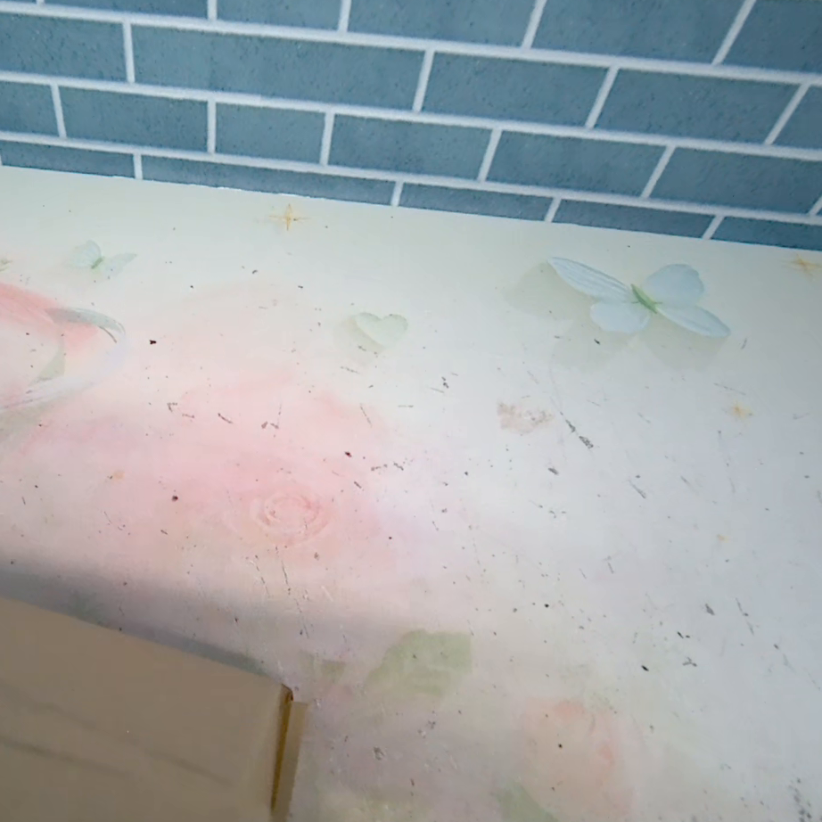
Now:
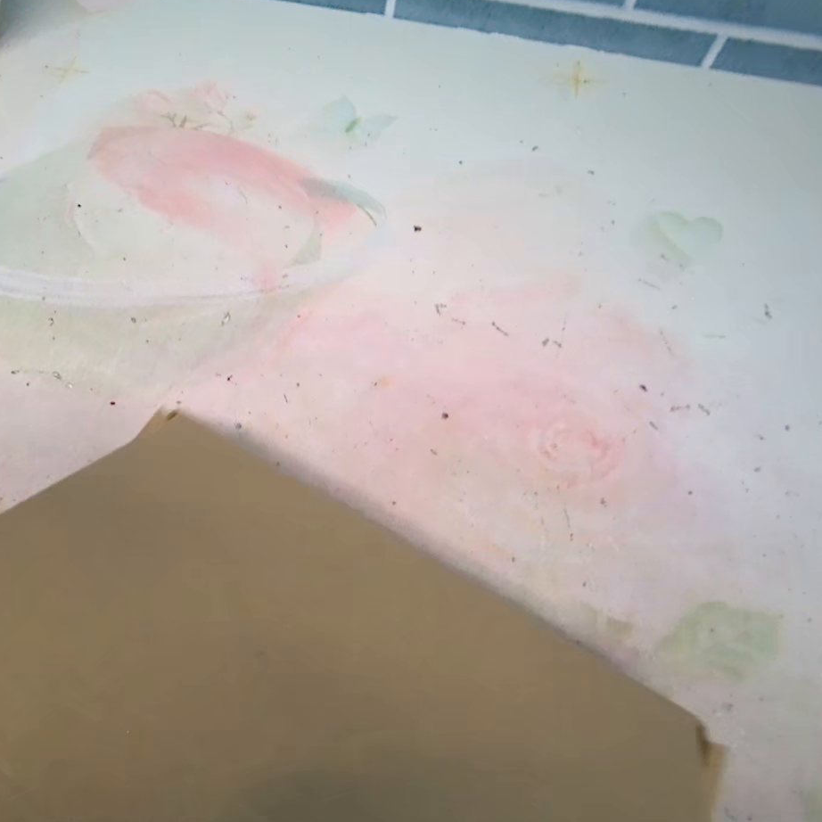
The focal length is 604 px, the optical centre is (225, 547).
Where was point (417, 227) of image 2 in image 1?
[153, 341]
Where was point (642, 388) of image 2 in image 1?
[346, 454]
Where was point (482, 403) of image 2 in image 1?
[208, 483]
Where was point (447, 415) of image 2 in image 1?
[176, 497]
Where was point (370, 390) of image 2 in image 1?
[105, 483]
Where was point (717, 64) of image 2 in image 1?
[402, 202]
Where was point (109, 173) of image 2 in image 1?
out of view
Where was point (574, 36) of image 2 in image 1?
[289, 186]
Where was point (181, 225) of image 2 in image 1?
out of view
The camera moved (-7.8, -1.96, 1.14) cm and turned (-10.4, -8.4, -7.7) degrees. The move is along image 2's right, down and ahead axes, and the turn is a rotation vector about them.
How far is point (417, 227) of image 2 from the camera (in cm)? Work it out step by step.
Match in image 1: (153, 341)
Lens distortion: small, but non-square pixels can throw off triangulation
Depth ≈ 33.6 cm
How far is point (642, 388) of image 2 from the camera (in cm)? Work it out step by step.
Match in image 1: (346, 454)
Lens distortion: small, but non-square pixels can throw off triangulation
Depth ≈ 28.7 cm
